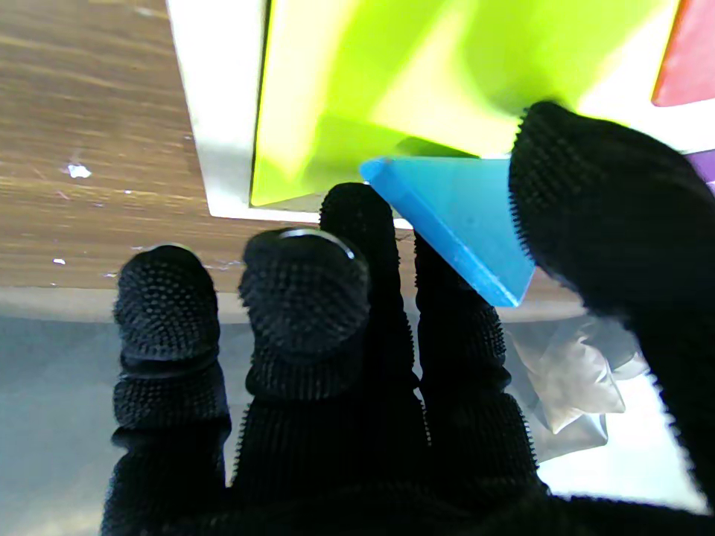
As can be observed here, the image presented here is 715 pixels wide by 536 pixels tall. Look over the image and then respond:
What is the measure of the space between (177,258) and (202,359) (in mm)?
27

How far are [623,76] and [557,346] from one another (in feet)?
1.926

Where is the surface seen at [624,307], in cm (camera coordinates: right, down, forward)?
(3.5, 0.5, 5.5)

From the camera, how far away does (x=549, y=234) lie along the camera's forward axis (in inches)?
2.48

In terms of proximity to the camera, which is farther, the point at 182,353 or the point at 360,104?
the point at 182,353

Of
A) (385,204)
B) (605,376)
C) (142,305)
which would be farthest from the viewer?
(605,376)

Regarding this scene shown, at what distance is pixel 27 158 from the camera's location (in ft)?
0.337

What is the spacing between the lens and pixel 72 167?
109 millimetres

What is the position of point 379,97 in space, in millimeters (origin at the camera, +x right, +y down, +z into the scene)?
(4, -29, 70)

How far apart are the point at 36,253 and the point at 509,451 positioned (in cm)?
22.5

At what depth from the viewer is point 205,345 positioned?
0.318 feet

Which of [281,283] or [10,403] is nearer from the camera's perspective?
[281,283]

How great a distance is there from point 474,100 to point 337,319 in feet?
0.148

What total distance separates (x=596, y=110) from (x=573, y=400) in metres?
0.603

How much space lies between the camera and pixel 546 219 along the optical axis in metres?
0.063

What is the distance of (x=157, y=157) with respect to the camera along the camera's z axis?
10.6 cm

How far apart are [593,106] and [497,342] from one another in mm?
74

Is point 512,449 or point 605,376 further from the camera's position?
point 605,376

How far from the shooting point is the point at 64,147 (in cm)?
9.8

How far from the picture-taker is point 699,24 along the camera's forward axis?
0.053m

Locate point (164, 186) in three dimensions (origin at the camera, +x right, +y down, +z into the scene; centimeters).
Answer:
(-6.0, -2.5, 12.4)

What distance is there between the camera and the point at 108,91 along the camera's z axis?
78 millimetres

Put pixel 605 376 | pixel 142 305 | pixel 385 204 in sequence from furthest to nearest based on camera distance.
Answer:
pixel 605 376
pixel 385 204
pixel 142 305
